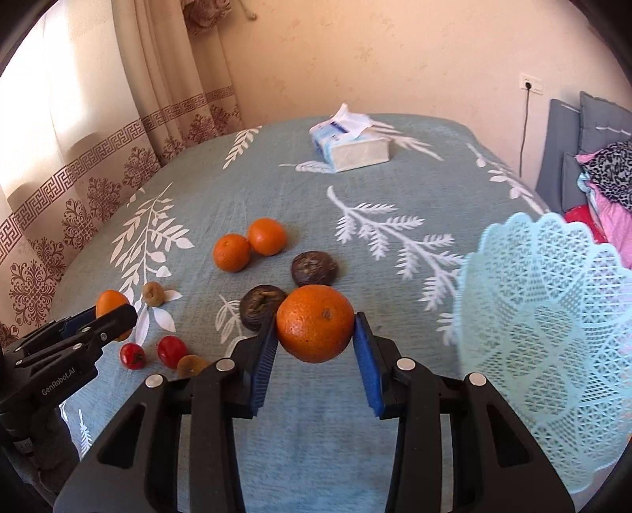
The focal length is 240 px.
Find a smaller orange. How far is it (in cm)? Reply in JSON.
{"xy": [266, 234], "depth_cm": 23.3}
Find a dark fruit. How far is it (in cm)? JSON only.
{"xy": [262, 300], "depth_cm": 18.1}
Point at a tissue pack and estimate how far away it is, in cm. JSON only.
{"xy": [343, 141], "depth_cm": 31.4}
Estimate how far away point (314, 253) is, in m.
0.210
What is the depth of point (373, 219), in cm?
25.6
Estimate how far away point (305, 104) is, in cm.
96.3
